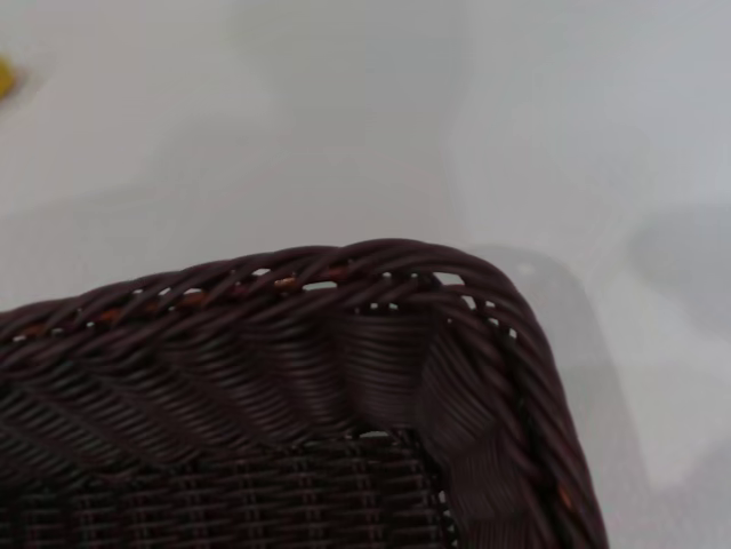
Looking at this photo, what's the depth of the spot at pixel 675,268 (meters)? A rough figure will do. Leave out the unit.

0.29

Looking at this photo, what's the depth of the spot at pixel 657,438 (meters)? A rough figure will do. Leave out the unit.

0.27

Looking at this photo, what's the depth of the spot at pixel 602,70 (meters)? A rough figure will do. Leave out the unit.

0.31

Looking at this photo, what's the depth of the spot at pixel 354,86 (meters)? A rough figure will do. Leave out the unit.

0.32

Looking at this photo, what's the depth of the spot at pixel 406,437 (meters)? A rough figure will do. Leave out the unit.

0.27

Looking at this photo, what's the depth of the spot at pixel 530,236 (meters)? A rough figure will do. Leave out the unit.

0.30

